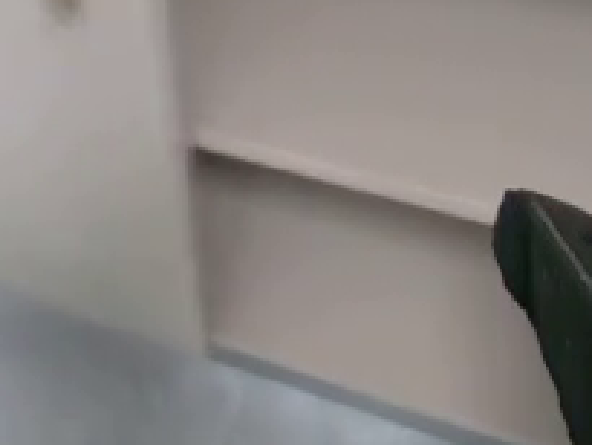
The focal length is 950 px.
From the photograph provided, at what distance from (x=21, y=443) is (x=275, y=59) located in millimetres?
508

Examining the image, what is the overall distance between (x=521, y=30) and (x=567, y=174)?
10.8cm

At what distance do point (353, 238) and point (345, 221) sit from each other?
0.018 m

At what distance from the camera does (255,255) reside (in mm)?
904

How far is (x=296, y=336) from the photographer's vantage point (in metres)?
0.879

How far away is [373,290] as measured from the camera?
90.1 centimetres

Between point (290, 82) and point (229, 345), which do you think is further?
point (229, 345)

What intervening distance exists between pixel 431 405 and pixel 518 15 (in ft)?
1.166

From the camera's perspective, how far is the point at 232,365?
0.976 metres

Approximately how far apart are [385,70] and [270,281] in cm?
30.6

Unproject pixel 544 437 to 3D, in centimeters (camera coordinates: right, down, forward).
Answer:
(19.8, 17.9, 84.3)

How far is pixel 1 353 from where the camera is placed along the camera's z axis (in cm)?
97.7

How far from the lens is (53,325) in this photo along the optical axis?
1.002 m

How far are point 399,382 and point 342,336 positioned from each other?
64mm

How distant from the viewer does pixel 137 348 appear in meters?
0.999

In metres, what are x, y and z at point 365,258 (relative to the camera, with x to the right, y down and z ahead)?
(0.058, 0.034, 0.912)

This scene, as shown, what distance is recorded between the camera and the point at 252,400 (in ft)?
3.205

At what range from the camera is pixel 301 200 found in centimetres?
91.9

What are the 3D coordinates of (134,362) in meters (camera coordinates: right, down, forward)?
(-0.173, 0.149, 0.989)
